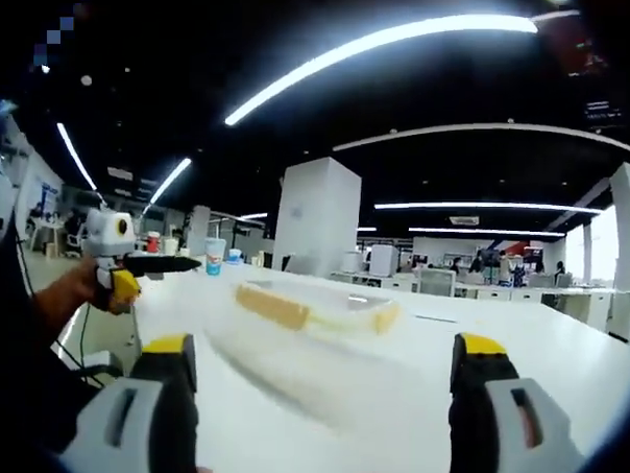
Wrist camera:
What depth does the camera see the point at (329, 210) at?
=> 3375 mm
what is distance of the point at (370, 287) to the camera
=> 1171 mm
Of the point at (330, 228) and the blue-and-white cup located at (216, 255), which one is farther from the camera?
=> The point at (330, 228)
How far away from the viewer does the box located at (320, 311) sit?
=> 174 mm
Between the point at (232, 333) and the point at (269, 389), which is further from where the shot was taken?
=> The point at (232, 333)
